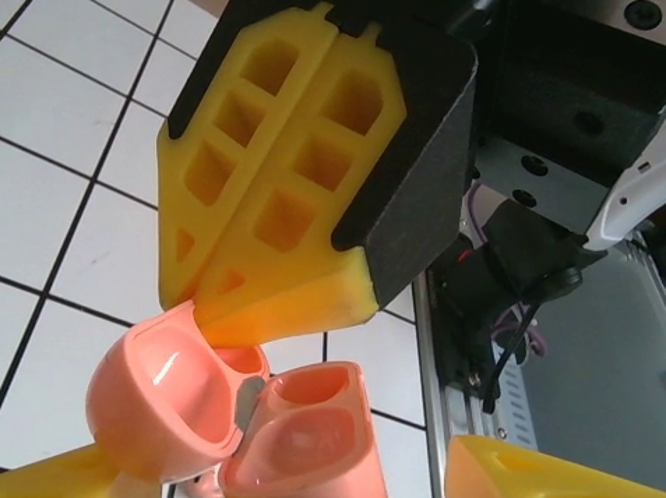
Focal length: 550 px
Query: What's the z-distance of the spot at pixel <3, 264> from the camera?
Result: 0.307 m
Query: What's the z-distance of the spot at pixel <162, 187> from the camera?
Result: 0.110 m
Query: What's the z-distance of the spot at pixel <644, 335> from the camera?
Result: 0.816 m
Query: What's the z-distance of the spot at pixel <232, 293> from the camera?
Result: 0.101 m
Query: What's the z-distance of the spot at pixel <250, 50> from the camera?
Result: 0.107 m
